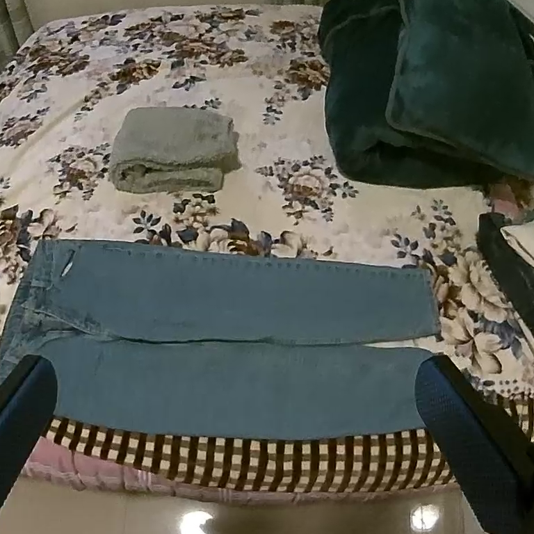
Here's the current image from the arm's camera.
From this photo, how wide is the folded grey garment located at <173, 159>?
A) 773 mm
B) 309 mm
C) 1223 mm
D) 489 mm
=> B) 309 mm
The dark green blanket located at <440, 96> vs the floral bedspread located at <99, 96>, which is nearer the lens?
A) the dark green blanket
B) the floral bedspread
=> A) the dark green blanket
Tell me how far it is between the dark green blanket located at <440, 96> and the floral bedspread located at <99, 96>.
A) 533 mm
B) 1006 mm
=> B) 1006 mm
